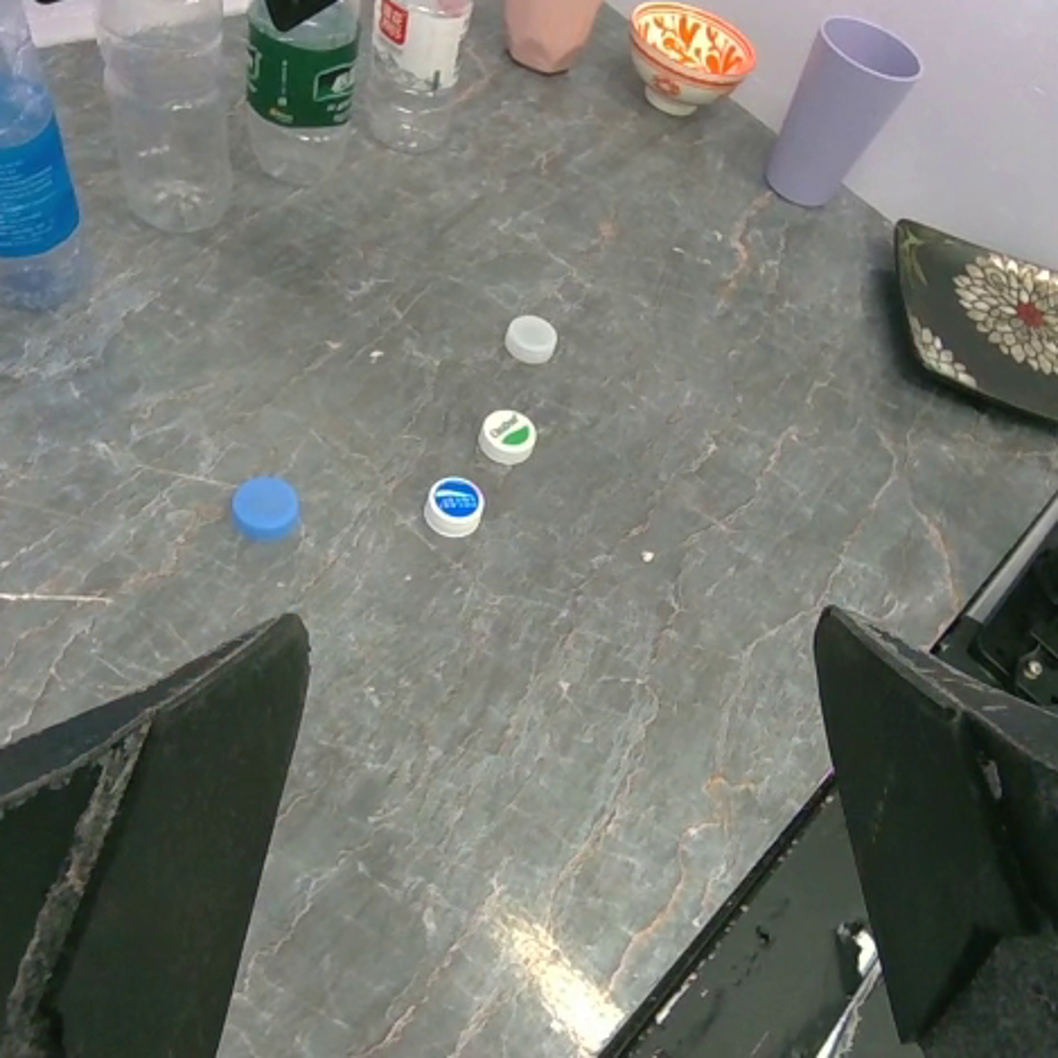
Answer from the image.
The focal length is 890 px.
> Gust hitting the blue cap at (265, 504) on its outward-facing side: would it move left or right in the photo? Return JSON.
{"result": "right"}
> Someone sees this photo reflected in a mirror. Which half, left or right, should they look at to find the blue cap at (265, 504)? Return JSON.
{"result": "right"}
